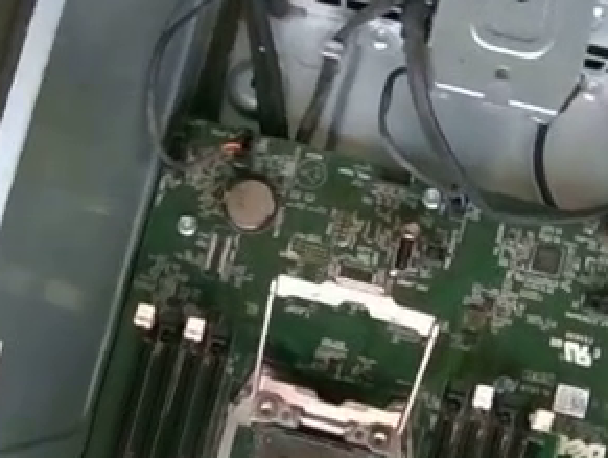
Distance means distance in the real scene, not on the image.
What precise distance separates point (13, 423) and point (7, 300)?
1.89 inches

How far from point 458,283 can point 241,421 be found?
104mm

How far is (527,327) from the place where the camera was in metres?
0.331

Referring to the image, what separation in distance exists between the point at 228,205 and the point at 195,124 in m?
0.040

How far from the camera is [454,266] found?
0.336 metres

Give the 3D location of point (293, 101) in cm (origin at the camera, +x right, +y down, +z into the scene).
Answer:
(-0.4, -5.5, 36.8)

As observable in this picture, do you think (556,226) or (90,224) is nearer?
(90,224)

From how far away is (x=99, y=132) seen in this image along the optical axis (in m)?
0.277

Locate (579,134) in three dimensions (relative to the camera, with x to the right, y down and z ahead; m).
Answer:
(0.118, -0.040, 0.355)

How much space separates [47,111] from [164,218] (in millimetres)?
118

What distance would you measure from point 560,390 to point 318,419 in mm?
98

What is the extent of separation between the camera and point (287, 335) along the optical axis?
0.336 metres

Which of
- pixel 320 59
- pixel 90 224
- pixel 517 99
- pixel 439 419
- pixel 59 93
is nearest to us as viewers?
pixel 59 93

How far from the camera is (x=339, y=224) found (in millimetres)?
341

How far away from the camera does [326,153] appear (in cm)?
34.7

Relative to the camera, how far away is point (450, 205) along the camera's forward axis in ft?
1.111

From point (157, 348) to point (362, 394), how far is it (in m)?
0.084

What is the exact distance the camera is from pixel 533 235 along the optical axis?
1.106 feet

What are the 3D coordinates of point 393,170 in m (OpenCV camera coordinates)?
(0.037, -0.023, 0.340)

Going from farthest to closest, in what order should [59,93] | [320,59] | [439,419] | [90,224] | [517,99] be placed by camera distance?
[320,59], [439,419], [90,224], [517,99], [59,93]

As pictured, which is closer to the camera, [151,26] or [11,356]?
[11,356]

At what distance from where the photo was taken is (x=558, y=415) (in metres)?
0.325
